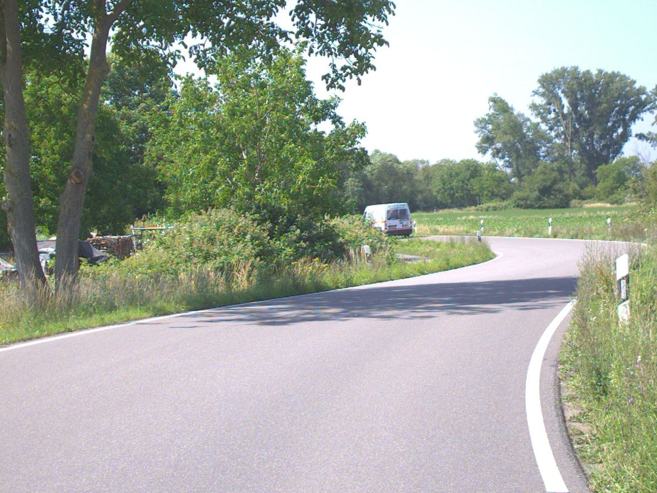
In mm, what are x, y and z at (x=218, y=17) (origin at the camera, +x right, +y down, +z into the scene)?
(-2167, -4490, 31019)

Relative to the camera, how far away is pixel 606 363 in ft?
38.8

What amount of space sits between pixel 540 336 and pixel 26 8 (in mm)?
12029

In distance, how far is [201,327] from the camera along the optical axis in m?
20.3

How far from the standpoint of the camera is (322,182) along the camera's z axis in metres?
51.3

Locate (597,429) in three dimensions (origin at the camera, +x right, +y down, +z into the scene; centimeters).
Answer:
(197, 134, 1160)

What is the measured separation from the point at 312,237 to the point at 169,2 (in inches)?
1061

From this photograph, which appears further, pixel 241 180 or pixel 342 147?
pixel 241 180

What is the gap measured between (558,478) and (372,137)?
4490cm

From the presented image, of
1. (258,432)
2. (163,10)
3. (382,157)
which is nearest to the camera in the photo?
(258,432)

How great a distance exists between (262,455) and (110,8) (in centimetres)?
1896

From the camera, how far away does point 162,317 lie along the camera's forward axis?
2259cm

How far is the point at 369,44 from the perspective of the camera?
30185 millimetres

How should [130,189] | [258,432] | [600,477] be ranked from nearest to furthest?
[600,477] → [258,432] → [130,189]

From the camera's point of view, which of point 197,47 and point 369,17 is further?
point 197,47

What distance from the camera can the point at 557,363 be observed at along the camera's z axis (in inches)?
611

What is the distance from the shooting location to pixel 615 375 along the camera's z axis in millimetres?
11776

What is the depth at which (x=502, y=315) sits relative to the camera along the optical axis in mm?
21603

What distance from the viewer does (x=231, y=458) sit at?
31.7 feet

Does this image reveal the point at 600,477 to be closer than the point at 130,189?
Yes

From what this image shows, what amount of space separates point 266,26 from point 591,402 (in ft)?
56.6

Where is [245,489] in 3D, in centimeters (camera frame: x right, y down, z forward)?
(-45, 132, 867)

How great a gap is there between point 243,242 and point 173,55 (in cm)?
1490
